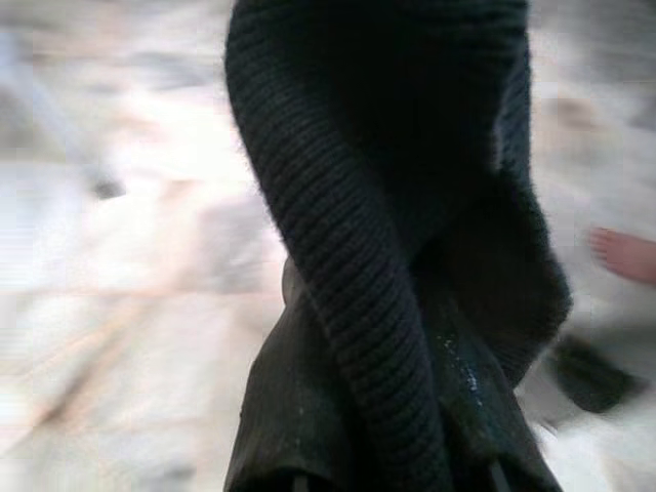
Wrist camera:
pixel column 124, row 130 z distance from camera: 87.1 cm
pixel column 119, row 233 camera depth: 79.9 cm
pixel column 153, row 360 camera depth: 73.4 cm
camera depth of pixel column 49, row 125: 86.8 cm
